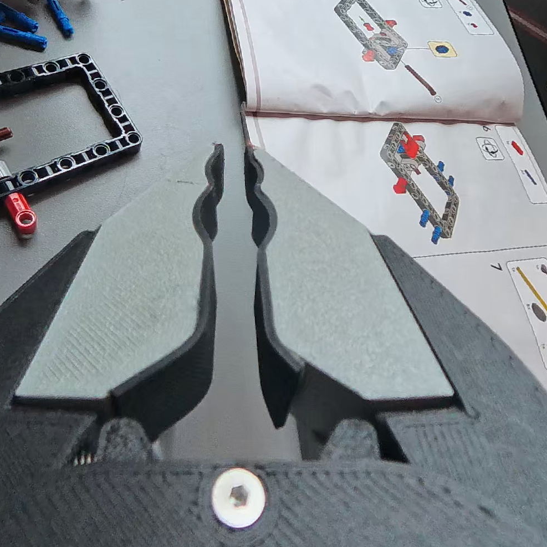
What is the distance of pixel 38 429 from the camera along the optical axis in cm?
6.3

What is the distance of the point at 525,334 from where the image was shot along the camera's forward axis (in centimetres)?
24.6

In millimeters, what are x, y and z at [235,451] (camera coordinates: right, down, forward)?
(-16, 64, 183)

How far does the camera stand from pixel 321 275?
0.288ft

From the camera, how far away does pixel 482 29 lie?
0.294m

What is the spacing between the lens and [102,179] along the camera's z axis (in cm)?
18.8

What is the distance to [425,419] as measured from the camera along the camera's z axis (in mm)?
69

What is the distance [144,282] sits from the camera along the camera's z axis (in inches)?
3.28

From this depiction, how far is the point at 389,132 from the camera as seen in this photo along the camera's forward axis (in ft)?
0.828

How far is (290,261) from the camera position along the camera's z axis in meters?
0.090

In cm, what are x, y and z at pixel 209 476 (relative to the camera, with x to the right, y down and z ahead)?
(-0.8, 2.3, 5.7)

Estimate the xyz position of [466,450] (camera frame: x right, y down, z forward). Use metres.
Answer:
(0.025, 0.022, 0.066)
